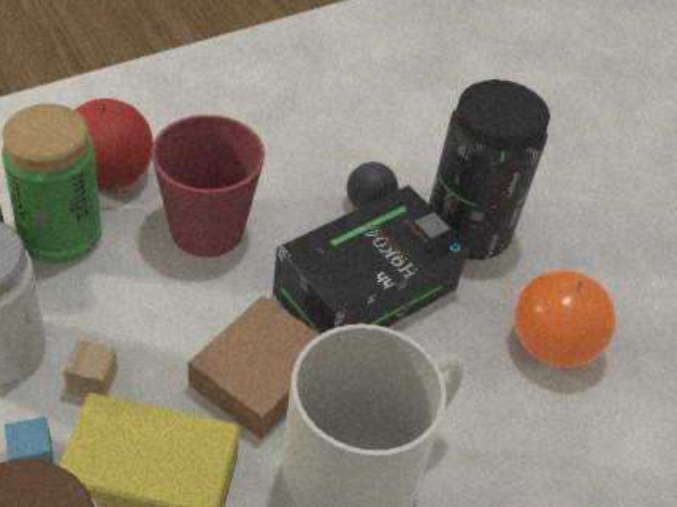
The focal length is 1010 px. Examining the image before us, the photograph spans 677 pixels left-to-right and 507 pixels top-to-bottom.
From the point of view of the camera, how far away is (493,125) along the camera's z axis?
2.384 feet

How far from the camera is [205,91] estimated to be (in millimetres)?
926

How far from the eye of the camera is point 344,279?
721 mm

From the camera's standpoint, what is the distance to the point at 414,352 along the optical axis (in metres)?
0.626

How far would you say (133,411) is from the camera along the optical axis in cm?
65.0

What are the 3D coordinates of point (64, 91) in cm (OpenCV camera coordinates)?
(-25.1, -14.9, 90.6)

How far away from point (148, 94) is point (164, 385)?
0.319 m

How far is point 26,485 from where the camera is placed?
50.4 cm

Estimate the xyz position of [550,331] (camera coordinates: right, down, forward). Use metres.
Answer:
(0.149, 0.055, 0.719)

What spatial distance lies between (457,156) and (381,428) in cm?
20.8

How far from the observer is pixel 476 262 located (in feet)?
2.695

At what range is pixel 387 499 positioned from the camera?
61.6 cm

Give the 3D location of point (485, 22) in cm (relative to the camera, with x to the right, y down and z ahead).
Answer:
(15.0, -23.6, 104.0)

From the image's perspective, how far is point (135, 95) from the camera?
0.912m
